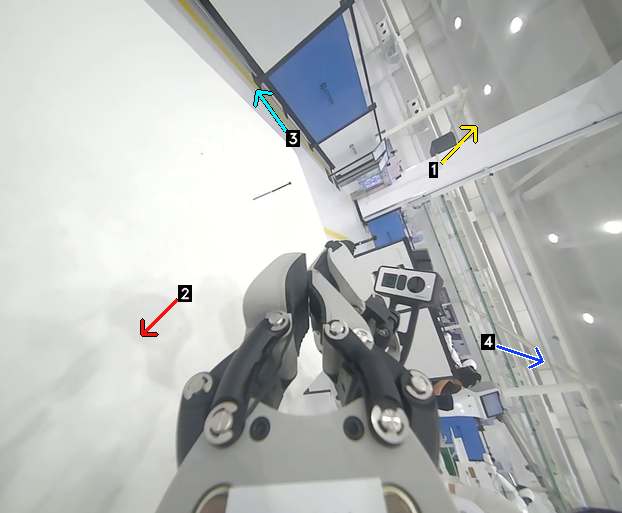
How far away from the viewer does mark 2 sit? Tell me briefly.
Around 0.17 meters.
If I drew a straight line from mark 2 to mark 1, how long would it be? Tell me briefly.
Best guess: 4.81 meters.
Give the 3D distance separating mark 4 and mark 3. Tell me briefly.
approx 5.46 meters
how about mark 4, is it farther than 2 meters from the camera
Yes
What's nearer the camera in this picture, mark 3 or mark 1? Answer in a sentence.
That's mark 3.
